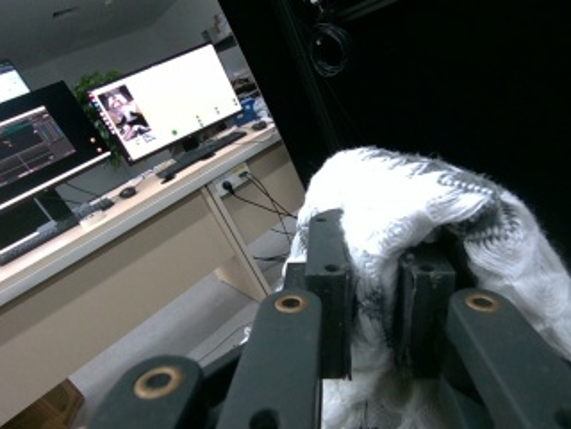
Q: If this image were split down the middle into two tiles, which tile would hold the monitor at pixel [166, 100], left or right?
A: Left.
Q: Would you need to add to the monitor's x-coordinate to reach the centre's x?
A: Yes.
